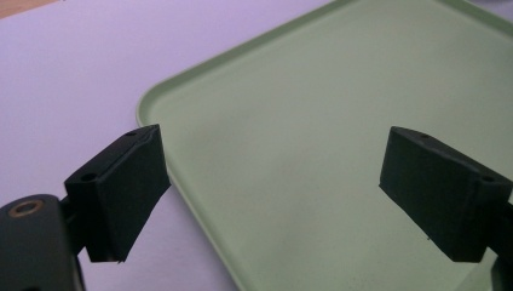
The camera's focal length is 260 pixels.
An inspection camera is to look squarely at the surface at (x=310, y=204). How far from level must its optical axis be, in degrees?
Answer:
89
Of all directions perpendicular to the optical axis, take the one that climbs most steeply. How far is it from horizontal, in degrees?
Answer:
32
